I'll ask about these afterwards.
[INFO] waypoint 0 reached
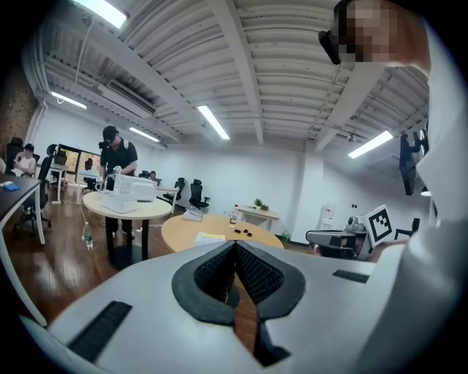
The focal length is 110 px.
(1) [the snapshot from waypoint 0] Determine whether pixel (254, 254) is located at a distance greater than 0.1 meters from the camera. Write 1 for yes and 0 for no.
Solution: 0
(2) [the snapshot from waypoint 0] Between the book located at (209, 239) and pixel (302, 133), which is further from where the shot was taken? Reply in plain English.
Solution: Looks like pixel (302, 133).
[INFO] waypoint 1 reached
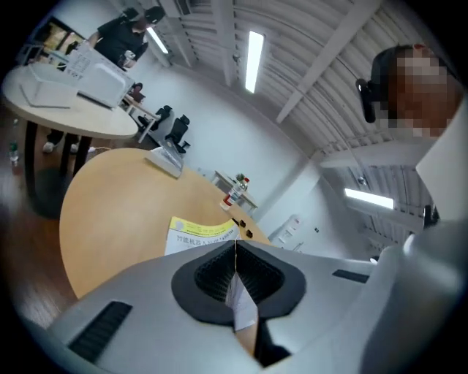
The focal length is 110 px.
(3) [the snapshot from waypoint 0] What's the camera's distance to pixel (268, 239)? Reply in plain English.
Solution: It's 0.91 meters away.
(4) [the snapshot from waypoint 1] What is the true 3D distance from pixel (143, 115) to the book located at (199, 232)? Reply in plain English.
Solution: I'd say 4.01 meters.
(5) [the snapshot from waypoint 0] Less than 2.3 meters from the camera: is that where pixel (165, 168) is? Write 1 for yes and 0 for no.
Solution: 0
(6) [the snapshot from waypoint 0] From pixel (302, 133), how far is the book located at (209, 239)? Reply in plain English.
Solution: It comes to 3.36 meters.
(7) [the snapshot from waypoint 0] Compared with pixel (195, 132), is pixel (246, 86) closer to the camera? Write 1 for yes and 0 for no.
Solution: 1
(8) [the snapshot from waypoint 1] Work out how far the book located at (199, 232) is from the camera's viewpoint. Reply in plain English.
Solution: Close to 0.29 meters.
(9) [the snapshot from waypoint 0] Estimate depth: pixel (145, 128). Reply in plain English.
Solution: It's 3.59 meters away.
